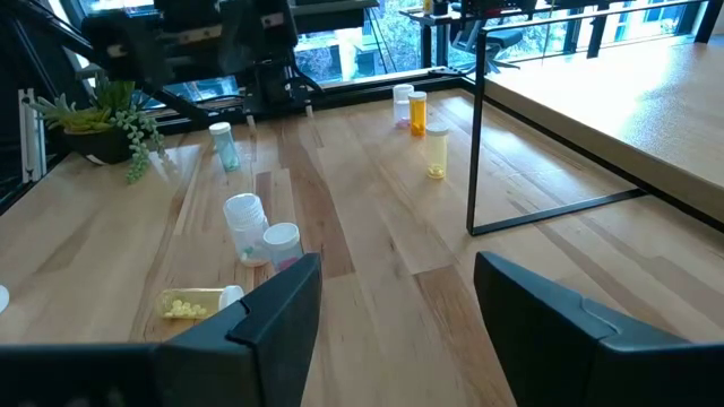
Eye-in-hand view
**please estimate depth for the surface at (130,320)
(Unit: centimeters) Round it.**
29 cm.

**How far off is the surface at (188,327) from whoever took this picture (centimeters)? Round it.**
28 cm.

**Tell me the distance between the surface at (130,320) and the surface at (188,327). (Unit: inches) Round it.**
2 in.

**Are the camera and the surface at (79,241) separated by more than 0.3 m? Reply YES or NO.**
YES.

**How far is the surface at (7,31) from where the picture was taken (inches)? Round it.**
20 in.

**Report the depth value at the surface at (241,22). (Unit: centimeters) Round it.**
38 cm.

